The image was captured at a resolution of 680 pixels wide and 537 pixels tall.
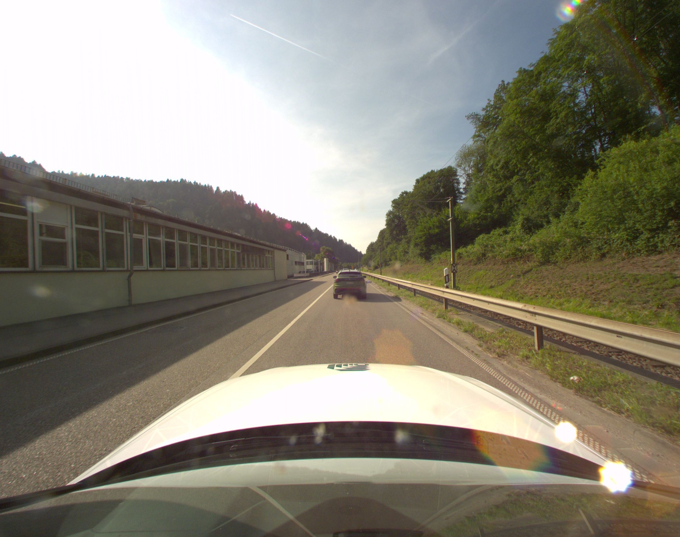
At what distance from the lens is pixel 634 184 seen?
1216 centimetres

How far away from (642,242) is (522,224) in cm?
1546

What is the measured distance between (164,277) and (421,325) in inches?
487

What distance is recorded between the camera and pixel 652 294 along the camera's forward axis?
9.64 m

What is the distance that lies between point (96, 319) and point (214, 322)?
3383mm

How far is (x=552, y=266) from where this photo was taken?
17.5 metres

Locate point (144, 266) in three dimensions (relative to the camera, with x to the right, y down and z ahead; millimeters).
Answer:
(-8835, -25, 11219)

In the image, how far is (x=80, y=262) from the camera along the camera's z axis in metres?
8.63

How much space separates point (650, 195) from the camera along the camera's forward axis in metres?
11.6

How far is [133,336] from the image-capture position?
19.6 ft

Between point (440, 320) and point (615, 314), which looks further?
point (615, 314)

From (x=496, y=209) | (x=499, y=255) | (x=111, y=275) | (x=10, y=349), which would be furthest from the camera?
(x=496, y=209)

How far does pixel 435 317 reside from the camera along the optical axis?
24.8 ft

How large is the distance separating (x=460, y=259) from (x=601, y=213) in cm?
1920

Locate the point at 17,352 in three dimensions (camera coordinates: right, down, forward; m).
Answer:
(-5.58, 1.44, 4.34)

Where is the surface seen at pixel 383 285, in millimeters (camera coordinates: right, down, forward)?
(3141, 1534, 20891)

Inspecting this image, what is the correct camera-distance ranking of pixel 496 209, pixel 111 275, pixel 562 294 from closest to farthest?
pixel 111 275 < pixel 562 294 < pixel 496 209

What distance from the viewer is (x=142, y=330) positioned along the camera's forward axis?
6.46 meters

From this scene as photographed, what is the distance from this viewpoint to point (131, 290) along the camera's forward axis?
1051 cm

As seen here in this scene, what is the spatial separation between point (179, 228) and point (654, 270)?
2207 cm

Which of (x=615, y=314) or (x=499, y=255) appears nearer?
(x=615, y=314)

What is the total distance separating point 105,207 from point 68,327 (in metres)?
5.20

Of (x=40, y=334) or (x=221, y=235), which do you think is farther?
(x=221, y=235)
